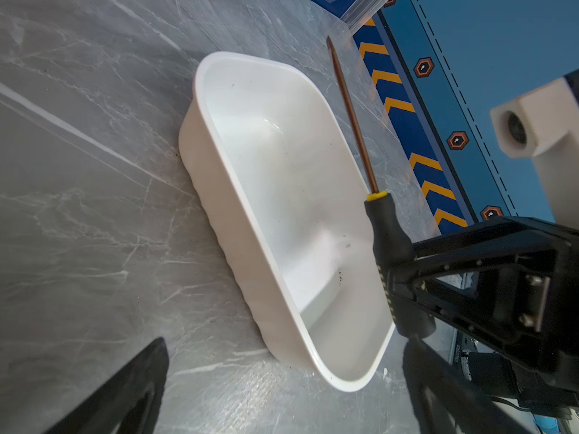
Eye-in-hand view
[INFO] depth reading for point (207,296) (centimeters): 18
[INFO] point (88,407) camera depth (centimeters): 6
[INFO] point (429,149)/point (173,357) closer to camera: point (173,357)
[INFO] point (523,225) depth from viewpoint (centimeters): 14
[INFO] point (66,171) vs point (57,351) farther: point (66,171)
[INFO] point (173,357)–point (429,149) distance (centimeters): 74
